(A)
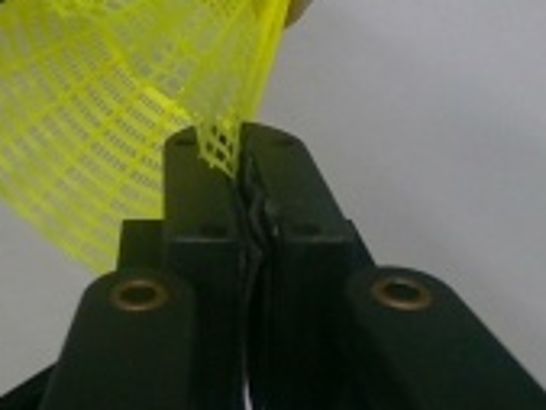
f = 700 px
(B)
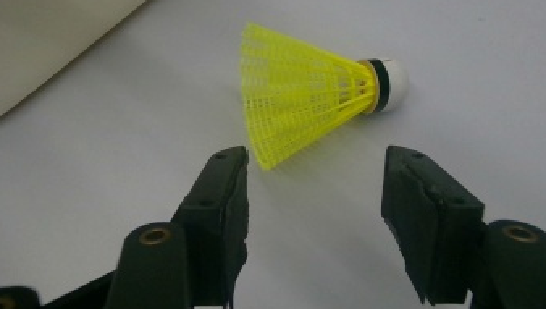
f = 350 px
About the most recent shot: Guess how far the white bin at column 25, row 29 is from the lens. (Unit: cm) 17.7 cm.
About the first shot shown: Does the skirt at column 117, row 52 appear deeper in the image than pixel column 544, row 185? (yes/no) No.
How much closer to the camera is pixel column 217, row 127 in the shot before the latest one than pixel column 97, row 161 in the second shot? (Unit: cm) 9.0 cm.
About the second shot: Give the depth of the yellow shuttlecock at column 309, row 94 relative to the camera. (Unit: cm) 15.6 cm.
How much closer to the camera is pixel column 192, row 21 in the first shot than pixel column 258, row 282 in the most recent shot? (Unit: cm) 5.8 cm.
